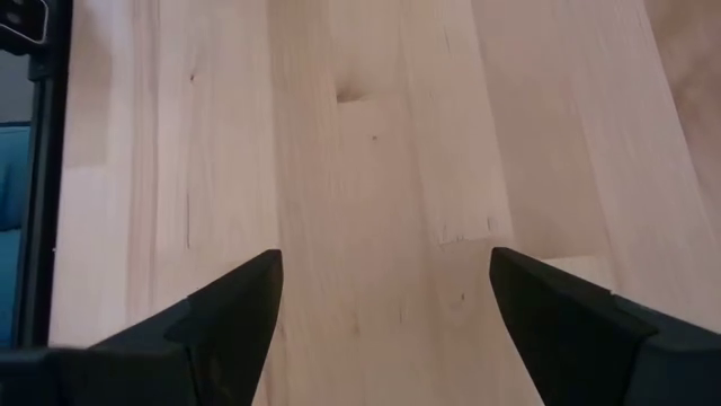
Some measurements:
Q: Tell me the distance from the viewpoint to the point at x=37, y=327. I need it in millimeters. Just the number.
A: 267
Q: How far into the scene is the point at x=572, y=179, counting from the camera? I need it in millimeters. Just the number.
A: 203
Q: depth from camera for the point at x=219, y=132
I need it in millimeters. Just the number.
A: 261
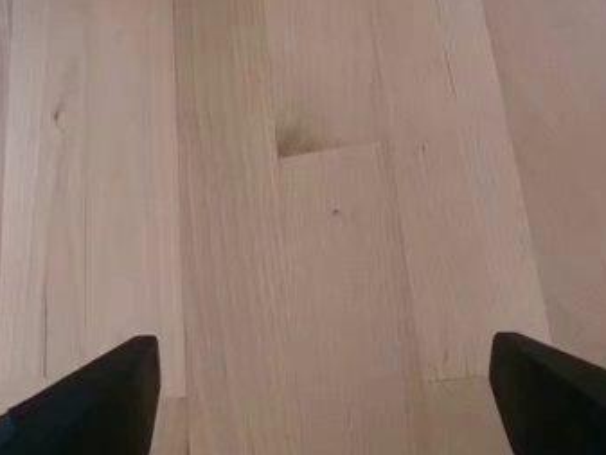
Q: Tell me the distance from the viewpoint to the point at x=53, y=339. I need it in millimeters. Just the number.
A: 254
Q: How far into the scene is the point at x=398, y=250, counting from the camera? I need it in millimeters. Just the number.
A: 233
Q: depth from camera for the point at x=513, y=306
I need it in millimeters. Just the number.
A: 217
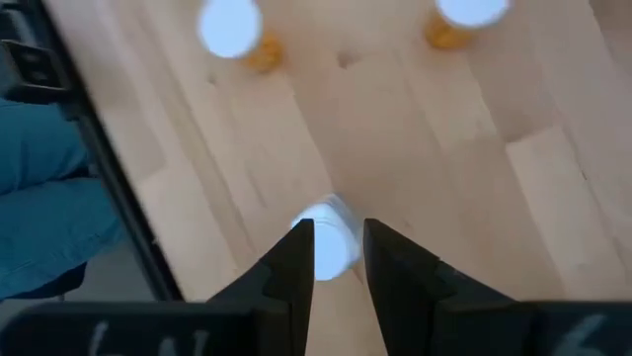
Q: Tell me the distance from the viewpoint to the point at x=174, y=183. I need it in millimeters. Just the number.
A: 312
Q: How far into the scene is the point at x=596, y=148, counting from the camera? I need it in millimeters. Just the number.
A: 247
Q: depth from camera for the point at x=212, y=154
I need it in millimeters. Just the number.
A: 302
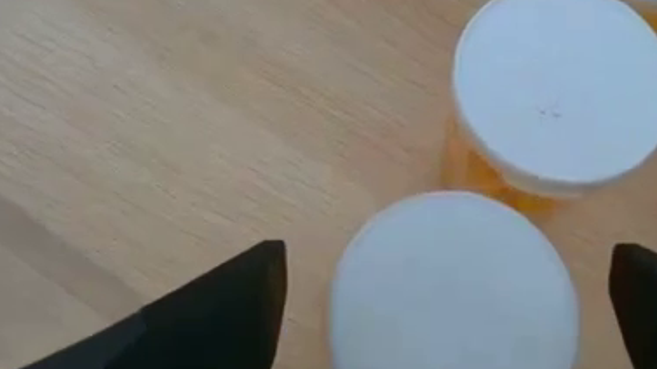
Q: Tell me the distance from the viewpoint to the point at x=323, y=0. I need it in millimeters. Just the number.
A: 194
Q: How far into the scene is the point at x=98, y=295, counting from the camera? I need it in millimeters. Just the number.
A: 324
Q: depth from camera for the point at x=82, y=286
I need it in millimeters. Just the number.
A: 326
